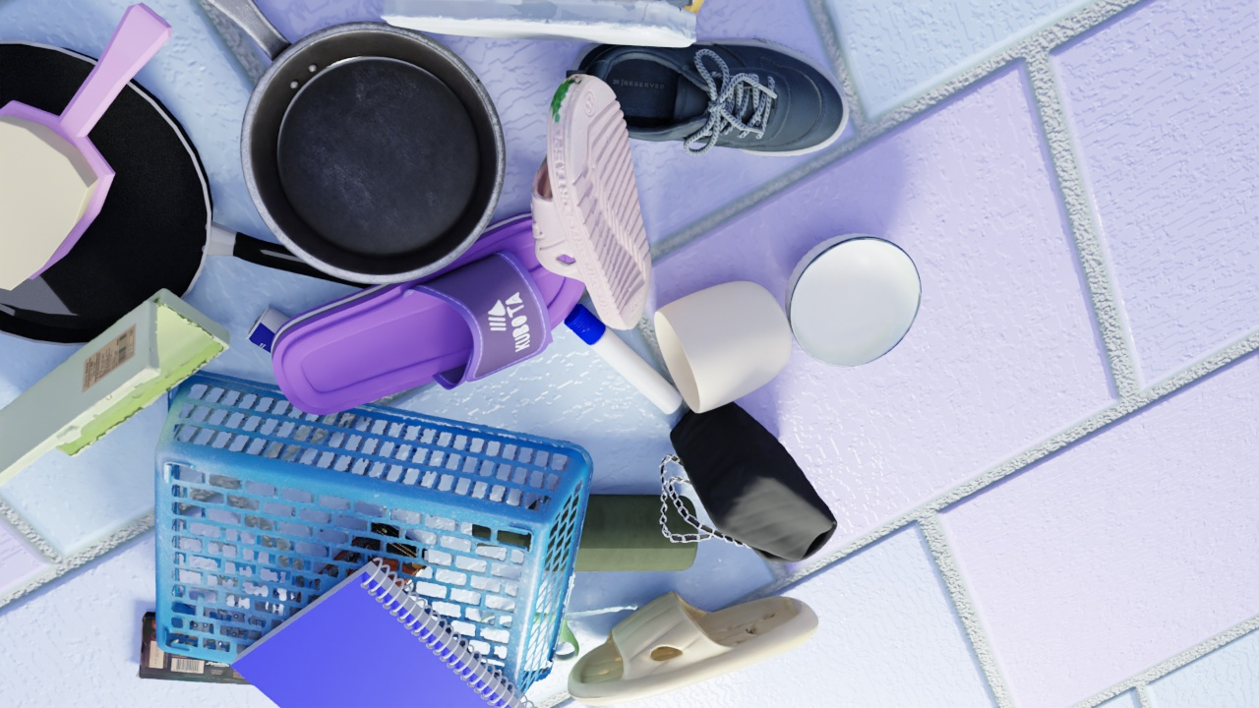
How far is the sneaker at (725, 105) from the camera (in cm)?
69.1
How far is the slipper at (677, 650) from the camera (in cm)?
90.3
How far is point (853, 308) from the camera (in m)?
0.76
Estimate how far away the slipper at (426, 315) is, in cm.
70.9
